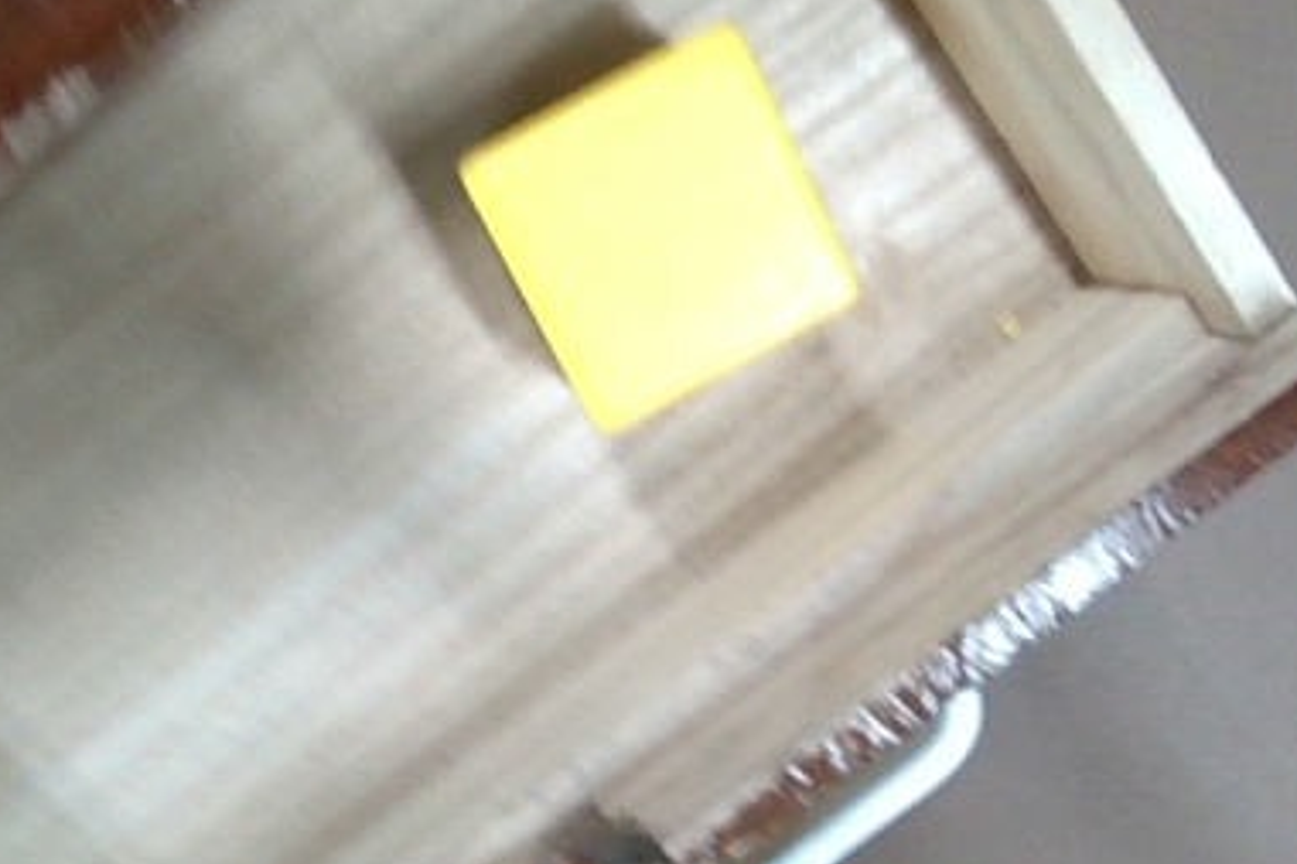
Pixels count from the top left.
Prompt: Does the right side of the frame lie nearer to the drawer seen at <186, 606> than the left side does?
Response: no

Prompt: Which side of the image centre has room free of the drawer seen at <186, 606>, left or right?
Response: right

